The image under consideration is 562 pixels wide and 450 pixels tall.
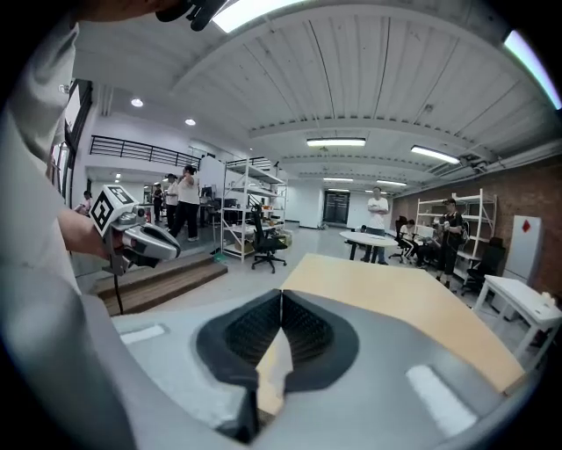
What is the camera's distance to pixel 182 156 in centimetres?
626.1

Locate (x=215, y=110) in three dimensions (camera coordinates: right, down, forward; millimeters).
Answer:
(-1327, -2285, 1980)

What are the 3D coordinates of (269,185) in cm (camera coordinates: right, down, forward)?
(-43.6, -133.8, 433.0)

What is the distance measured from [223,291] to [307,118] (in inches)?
134.29

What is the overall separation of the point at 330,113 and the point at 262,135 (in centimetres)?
157.2

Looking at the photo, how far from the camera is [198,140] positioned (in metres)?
6.85

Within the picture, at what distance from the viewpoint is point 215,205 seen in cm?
486.8

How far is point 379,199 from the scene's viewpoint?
2.67 m

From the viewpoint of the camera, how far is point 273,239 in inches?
94.98

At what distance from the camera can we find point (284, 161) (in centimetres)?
460.0

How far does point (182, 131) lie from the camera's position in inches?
218.33

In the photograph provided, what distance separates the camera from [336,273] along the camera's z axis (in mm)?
752

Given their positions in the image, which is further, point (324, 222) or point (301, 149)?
point (324, 222)

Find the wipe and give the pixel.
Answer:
[270, 373]

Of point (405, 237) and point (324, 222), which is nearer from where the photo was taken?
point (405, 237)

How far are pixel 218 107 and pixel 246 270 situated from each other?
317.0 cm

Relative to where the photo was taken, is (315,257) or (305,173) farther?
(305,173)

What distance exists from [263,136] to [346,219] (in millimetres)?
5527
